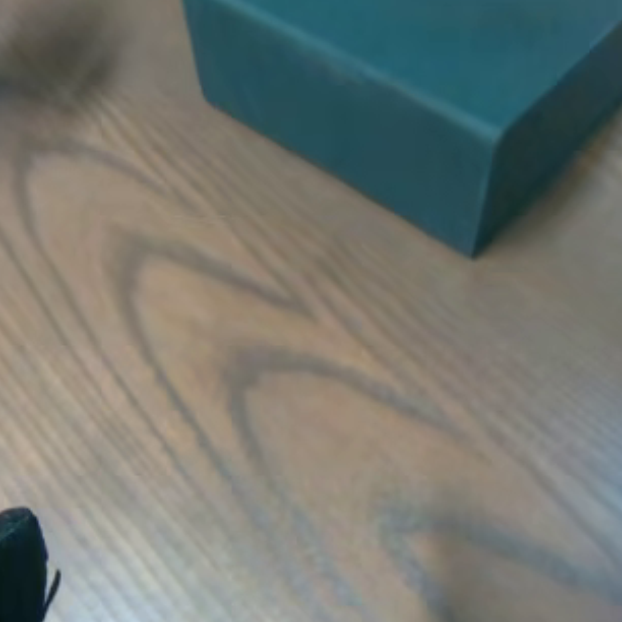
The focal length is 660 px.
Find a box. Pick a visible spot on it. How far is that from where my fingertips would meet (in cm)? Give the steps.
Where the fingertips would meet: at (354, 560), depth ≈ 9.5 cm
Box: at (431, 70), depth ≈ 29.5 cm
Ahead = object depth - fingertip depth = 29.5 - 9.5 = 20.0 cm
Right of the fingertips ≈ 3.4 cm
Down from the fingertips ≈ -14.6 cm
Total distance = sqrt(ahead^2 + right^2 + down^2) = sqrt(20.0^2 + 3.4^2 + (-14.6)^2) = 25.0 cm
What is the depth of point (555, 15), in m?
0.317
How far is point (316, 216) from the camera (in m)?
0.357
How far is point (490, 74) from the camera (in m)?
0.292
